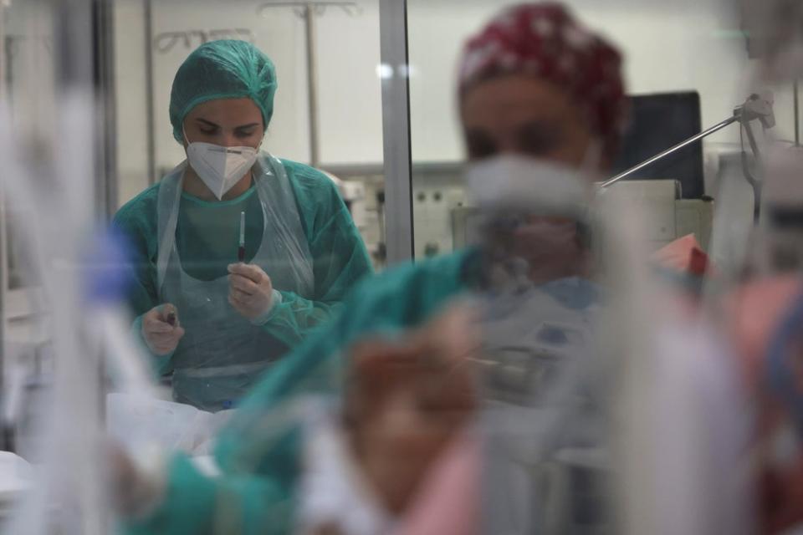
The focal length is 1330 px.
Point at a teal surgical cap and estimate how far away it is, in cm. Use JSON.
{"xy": [222, 79], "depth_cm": 259.0}
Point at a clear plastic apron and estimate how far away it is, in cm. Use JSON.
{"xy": [207, 303], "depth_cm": 256.9}
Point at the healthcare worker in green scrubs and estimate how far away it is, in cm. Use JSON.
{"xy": [232, 236], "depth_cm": 260.3}
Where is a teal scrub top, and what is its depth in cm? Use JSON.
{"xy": [221, 245], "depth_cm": 260.1}
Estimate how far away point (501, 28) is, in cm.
198.9
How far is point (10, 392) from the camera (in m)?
2.163
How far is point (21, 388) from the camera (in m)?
2.135
